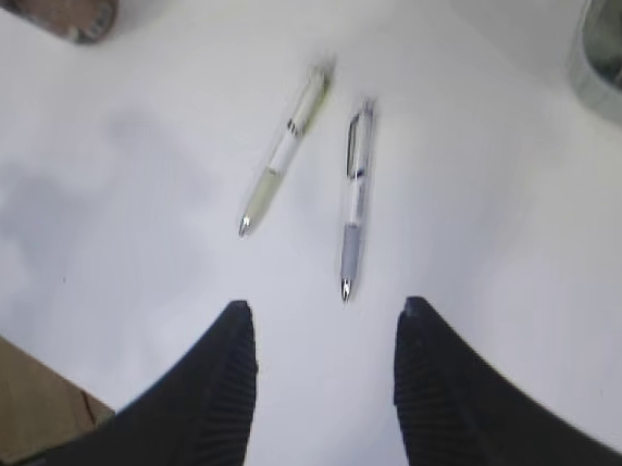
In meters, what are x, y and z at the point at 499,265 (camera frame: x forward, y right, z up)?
(0.349, 0.124, -0.021)

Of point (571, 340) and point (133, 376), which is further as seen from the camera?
point (133, 376)

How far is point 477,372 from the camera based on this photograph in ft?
0.285

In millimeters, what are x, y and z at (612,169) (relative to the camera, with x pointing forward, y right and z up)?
(333, 191, 40)

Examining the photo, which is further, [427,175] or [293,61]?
[293,61]

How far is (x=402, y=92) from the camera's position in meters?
0.371

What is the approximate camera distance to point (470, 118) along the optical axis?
0.358 metres

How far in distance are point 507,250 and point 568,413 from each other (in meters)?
0.106

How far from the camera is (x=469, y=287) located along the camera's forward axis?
0.354 m

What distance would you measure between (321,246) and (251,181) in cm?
7.2

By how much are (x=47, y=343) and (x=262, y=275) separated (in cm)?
19.2

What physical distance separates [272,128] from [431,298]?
0.168m

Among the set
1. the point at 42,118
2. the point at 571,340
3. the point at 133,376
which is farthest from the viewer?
the point at 42,118

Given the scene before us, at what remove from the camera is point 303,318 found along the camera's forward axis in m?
0.385

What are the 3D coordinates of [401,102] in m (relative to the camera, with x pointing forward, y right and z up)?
(0.371, 0.064, 0.092)

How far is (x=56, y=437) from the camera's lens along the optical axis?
4.864ft

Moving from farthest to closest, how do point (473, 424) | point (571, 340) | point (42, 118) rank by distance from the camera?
1. point (42, 118)
2. point (571, 340)
3. point (473, 424)

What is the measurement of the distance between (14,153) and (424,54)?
1.145 ft

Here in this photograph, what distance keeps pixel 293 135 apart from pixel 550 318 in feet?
0.694

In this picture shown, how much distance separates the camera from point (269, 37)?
0.400m

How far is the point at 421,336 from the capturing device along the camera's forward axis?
0.098 m

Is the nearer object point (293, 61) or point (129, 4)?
point (293, 61)

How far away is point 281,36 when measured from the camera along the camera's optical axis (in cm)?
39.7
